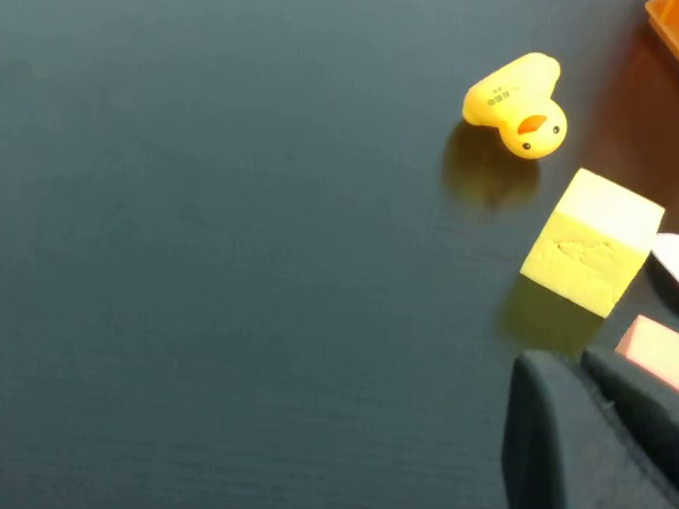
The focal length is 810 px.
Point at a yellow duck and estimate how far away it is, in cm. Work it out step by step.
Pixel: (517, 106)
Edges: (488, 75), (567, 129)
Size in the image = sqrt((567 - 488)^2 + (129 - 75)^2) = 96 px
Physical size ≈ 4.4 cm
Distance from the camera = focal length * physical size / size in the image = 810 * 4.4 / 96 = 37.1 cm
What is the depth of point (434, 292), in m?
0.314
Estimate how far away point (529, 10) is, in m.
0.535
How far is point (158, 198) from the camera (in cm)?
32.6
